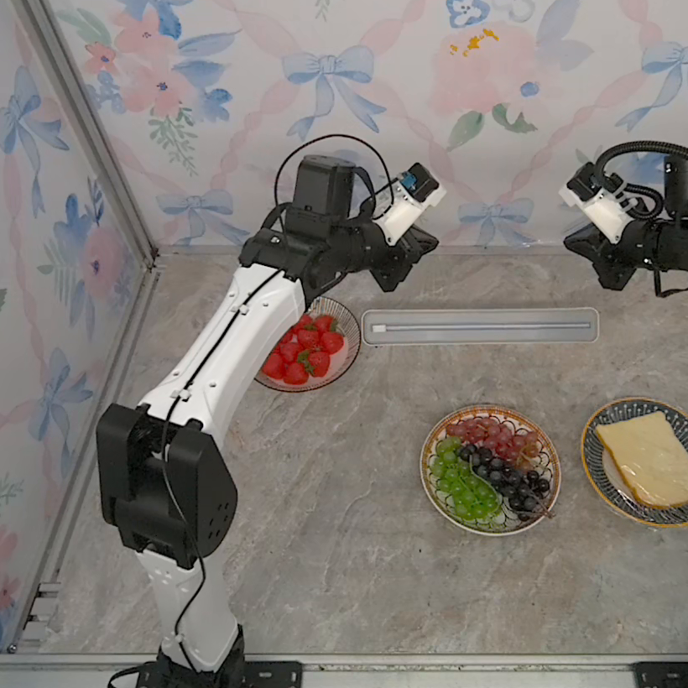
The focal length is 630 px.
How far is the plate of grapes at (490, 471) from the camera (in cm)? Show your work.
Endpoints: (418, 471), (561, 471)
True size ≈ 21.0 cm
Size in pixels = 561 − 418 = 143 px
Depth = focal length × true size ÷ size in pixels = 630 × 21.0 ÷ 143 = 92.5 cm
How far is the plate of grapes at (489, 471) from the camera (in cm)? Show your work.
Endpoints: (489, 405), (489, 537)
True size ≈ 19.7 cm
Size in pixels = 537 − 405 = 132 px
Depth = focal length × true size ÷ size in pixels = 630 × 19.7 ÷ 132 = 94.0 cm
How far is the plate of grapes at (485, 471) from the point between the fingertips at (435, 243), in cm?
33.3
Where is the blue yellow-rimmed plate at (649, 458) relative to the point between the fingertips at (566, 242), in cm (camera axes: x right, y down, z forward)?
14.3, 30.6, 8.4
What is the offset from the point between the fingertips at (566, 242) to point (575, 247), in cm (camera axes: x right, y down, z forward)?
0.8, 0.7, -1.3
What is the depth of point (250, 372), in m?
0.56
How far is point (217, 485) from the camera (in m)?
0.50
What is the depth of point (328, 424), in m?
1.00
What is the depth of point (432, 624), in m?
0.81
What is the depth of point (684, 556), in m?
0.87
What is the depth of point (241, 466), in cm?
95.0
